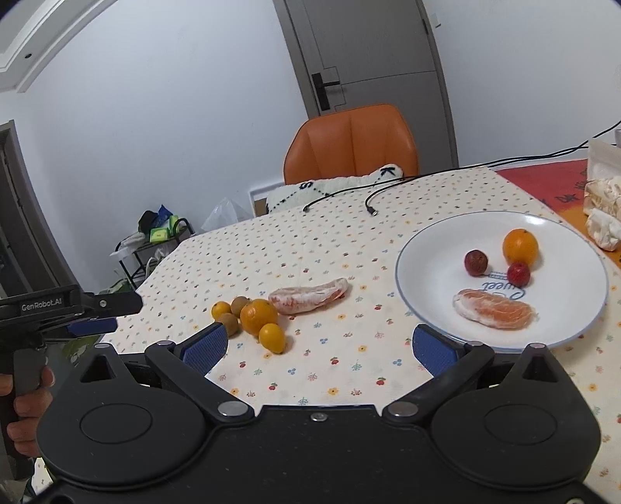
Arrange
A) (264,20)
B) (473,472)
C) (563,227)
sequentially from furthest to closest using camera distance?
(264,20)
(563,227)
(473,472)

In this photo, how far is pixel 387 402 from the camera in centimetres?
18.4

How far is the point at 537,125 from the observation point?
2.543 ft

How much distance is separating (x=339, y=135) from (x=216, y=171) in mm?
1091

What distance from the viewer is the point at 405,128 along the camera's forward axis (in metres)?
0.80

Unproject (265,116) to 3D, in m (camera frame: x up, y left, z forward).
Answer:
(0.836, 0.324, 1.582)

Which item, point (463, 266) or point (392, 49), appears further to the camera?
point (392, 49)

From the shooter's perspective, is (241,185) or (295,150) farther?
(241,185)

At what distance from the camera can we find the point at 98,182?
1727mm

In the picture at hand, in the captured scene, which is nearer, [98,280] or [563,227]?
[563,227]

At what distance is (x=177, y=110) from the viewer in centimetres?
153.0

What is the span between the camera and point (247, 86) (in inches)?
58.48

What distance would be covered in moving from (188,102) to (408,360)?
189.5 cm

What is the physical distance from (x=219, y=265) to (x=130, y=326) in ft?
0.59

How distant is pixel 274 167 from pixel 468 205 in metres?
1.51

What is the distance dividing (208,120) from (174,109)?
265 millimetres

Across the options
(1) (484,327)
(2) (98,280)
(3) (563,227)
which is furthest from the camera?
(2) (98,280)

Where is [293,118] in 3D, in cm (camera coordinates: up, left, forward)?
(82.4, 15.8, 159.0)

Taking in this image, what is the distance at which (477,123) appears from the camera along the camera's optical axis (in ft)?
4.12

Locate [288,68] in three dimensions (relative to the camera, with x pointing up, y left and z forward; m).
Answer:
(1.101, 0.180, 1.435)

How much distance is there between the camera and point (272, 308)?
0.915ft

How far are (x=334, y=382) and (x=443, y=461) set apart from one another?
0.18 meters

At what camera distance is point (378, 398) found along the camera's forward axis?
0.19 m
